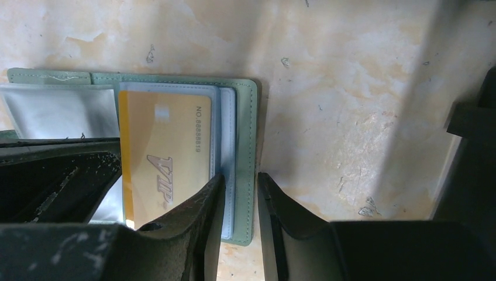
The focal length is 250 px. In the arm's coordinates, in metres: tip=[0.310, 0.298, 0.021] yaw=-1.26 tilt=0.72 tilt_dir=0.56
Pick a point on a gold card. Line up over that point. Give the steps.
Gold card: at (164, 118)
Where the gripper would land: (242, 175)
Gap right in the picture ~ -0.041 m
Gap up in the picture ~ 0.034 m
Picture right, in the arm's axes = (cos(yaw), sin(yaw)) = (cos(-1.26), sin(-1.26)) = (0.306, -0.952)
Picture up, in the arm's axes = (-sin(yaw), cos(yaw)) = (0.952, 0.306)
Move = gap right * picture right + gap up * picture up = -0.041 * (0.306, -0.952) + 0.034 * (0.952, 0.306) = (0.020, 0.049) m
New position = tip + move = (0.310, 0.298) + (0.020, 0.049) = (0.330, 0.347) m
Length of the move = sqrt(0.020**2 + 0.049**2) = 0.053 m
Lined up to begin with (within 0.02 m)? 0.053 >= 0.02, so no
